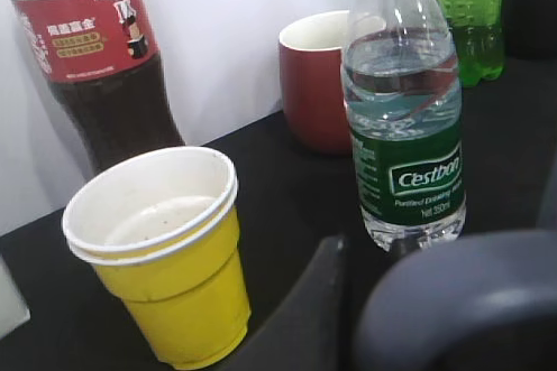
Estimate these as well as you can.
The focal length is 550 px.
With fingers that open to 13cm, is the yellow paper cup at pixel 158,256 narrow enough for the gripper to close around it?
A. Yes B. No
A
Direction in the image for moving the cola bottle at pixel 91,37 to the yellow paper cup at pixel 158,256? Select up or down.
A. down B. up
A
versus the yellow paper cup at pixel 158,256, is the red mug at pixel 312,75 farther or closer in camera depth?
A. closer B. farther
B
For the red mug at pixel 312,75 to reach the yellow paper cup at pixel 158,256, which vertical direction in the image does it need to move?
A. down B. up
A
